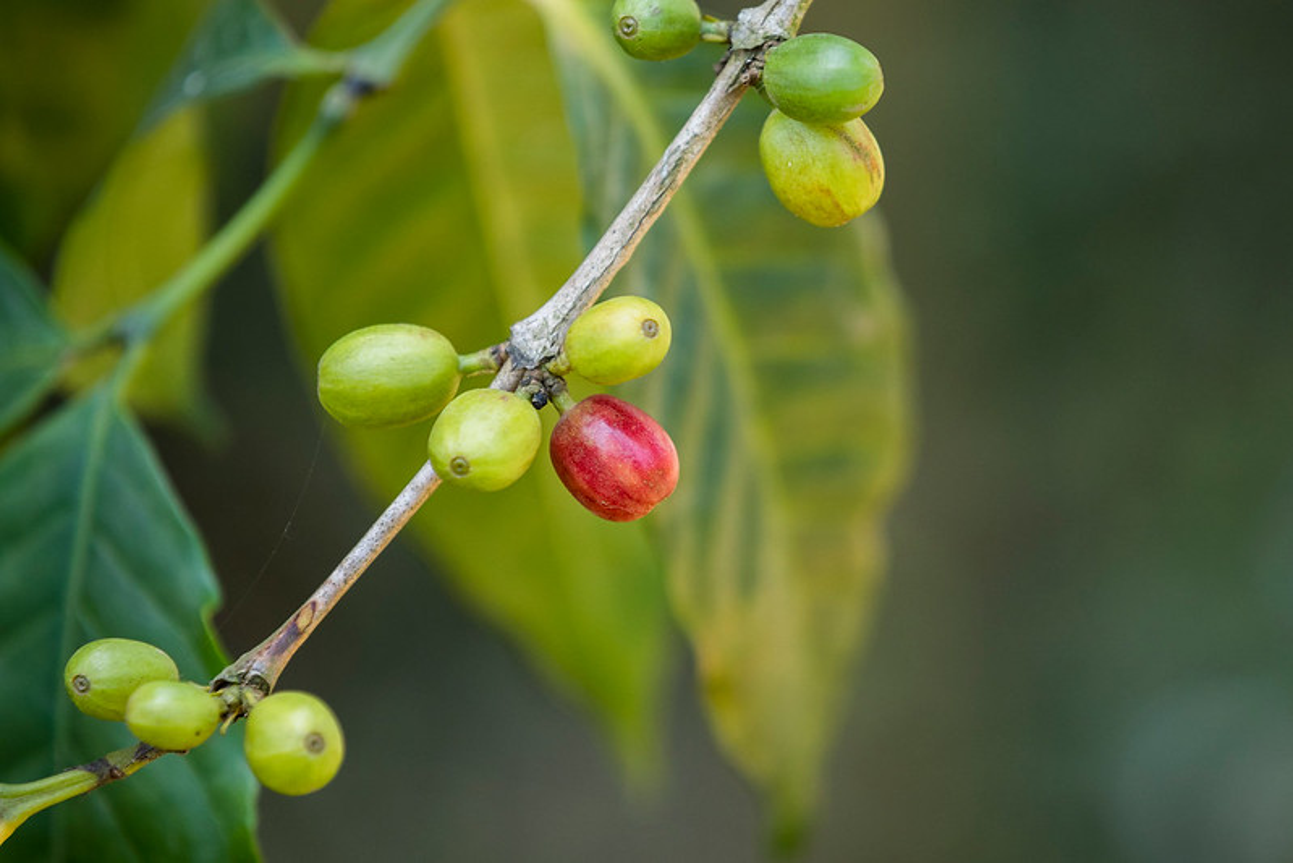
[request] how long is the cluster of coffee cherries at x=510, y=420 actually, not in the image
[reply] 3.8 cm
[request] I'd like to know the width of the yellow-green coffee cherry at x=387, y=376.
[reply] 1.1 cm
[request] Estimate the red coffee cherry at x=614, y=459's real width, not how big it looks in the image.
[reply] 1.2 cm
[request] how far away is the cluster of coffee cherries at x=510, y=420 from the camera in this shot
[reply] 19.5 cm
